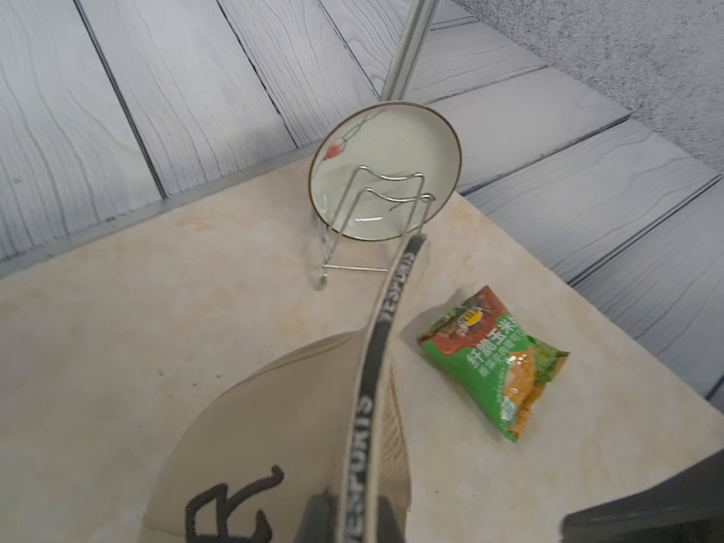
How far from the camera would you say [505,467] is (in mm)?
465

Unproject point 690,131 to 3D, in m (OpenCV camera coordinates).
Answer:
(0.404, -0.163, 0.570)

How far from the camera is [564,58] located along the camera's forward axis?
0.618 meters

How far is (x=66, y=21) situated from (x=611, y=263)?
2.429ft

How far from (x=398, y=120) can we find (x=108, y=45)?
0.322 meters

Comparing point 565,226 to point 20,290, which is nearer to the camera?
point 20,290

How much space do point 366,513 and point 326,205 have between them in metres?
0.441

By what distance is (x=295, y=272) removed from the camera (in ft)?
1.703

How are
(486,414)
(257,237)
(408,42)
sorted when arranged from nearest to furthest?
(486,414)
(257,237)
(408,42)

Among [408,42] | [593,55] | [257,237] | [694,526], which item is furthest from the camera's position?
[408,42]

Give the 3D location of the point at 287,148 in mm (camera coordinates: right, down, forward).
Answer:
(-105, -160, 606)

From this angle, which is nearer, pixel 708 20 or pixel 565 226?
pixel 708 20

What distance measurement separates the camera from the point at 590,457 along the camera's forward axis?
0.508 m

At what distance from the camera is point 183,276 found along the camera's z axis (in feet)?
1.527

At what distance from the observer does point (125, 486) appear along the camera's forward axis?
0.341 metres

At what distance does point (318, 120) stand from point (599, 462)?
0.523 meters

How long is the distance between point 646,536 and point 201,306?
0.394 meters

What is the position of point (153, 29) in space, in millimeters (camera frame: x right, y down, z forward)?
(-238, -258, 481)

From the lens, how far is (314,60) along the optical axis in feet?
2.024

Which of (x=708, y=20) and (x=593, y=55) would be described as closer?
(x=708, y=20)

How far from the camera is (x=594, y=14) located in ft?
1.900

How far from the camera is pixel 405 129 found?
46.7 cm

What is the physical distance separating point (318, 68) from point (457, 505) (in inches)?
21.05
